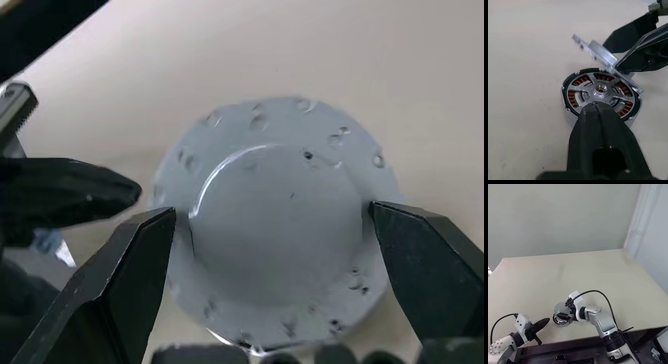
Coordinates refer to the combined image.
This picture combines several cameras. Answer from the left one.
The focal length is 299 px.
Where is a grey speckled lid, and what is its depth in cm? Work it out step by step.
Pixel: (280, 189)
Endpoints: (254, 100), (307, 344)
Size in pixels = √((307 - 254)² + (344 - 100)²) = 250 px
True size ≈ 7.9 cm
Distance = focal length · true size / size in pixels = 299 · 7.9 / 250 = 9.4 cm
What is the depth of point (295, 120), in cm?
9.9
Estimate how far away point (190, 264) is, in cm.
9.8
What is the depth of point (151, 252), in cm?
7.9
